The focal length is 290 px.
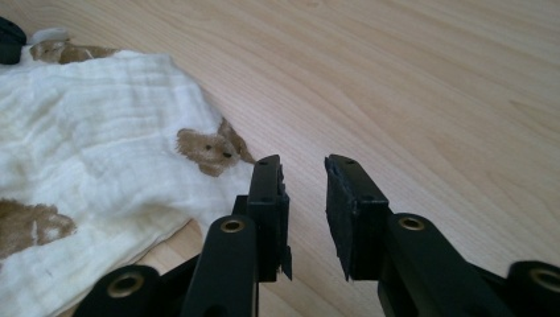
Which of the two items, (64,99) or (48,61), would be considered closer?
(64,99)

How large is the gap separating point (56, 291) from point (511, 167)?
0.240m

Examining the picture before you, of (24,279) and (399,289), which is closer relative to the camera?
(399,289)

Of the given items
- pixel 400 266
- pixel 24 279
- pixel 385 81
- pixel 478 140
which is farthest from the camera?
pixel 385 81

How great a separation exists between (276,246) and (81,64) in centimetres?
18.8

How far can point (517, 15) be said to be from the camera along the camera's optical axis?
0.209 m

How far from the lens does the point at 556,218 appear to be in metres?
0.139

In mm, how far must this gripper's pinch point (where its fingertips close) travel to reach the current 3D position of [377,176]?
62

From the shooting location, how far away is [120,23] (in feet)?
0.775

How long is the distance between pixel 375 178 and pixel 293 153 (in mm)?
47

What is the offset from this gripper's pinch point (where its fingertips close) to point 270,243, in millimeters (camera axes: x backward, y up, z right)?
(38, -16, -11)

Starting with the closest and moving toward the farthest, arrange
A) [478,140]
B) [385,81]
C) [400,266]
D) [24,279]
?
[400,266] < [24,279] < [478,140] < [385,81]

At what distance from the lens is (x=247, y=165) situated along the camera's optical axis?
0.529 feet

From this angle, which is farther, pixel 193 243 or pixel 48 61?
pixel 48 61

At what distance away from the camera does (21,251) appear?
14.7 centimetres

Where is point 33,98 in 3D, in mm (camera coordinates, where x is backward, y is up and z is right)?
(-173, 36, -150)

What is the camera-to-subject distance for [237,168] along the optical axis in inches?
6.21

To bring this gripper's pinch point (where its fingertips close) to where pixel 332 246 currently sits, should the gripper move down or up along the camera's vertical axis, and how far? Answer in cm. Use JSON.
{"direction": "down", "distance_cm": 3.6}

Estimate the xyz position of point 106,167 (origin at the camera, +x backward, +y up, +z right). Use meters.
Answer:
(-0.152, -0.005, -0.092)

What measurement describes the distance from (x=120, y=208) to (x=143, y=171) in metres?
0.021

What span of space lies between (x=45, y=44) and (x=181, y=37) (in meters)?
0.102

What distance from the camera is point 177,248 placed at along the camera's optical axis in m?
0.143

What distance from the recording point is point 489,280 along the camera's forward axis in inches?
2.43

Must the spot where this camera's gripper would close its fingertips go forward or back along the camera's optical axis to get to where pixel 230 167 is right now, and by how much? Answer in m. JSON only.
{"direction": "forward", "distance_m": 0.045}

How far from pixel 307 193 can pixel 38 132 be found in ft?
0.534

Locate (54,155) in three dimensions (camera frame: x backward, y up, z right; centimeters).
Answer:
(-16.6, 0.2, -13.1)

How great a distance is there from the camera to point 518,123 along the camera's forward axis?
0.544ft
